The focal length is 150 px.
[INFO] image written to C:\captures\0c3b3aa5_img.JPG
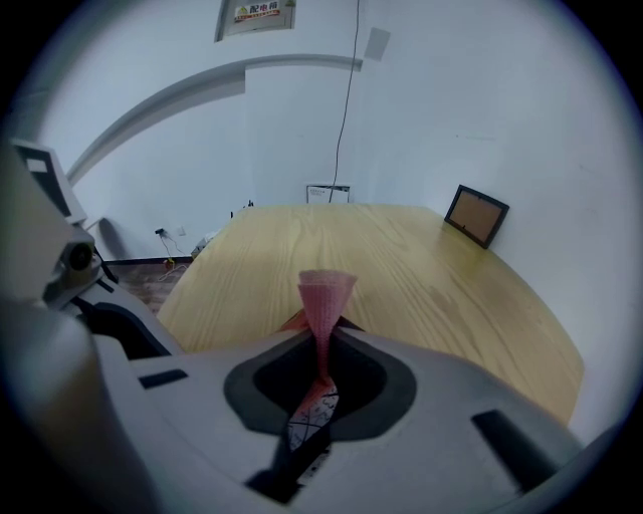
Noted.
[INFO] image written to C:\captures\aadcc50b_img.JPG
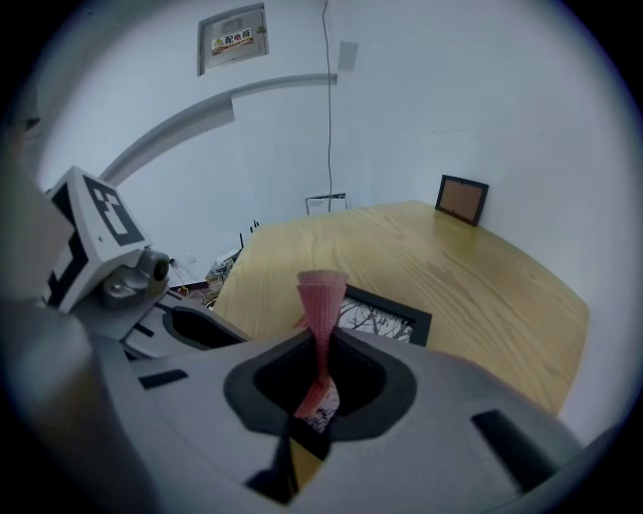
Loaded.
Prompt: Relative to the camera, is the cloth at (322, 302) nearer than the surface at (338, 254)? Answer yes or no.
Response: yes

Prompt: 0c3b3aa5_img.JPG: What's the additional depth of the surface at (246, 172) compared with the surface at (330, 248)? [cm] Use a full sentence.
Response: With the surface at (330, 248) set to zero depth, the surface at (246, 172) sits at 63.5 cm.

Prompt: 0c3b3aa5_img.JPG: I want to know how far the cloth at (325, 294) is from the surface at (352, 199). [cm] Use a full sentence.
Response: The 3D distance between the cloth at (325, 294) and the surface at (352, 199) comes to 99.8 cm.

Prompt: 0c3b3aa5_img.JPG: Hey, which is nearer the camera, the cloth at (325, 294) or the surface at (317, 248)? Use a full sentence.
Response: Measured from the camera, the closer of the cloth at (325, 294) and the surface at (317, 248) is the cloth at (325, 294).

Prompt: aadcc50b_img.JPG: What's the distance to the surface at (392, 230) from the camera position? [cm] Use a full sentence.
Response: The surface at (392, 230) appears at a camera distance of 32.2 cm.

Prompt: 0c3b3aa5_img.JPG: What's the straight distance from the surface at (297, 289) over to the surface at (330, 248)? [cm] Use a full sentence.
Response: distance from the surface at (297, 289) to the surface at (330, 248) is roughly 9.4 cm

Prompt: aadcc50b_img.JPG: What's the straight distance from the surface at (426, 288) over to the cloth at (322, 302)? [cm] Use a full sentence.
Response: The segment joining the surface at (426, 288) and the cloth at (322, 302) has a length of 15.6 cm.

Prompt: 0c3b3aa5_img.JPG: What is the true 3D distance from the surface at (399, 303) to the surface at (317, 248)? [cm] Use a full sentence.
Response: Measured point to point, the surface at (399, 303) and the surface at (317, 248) are 13.9 cm apart.

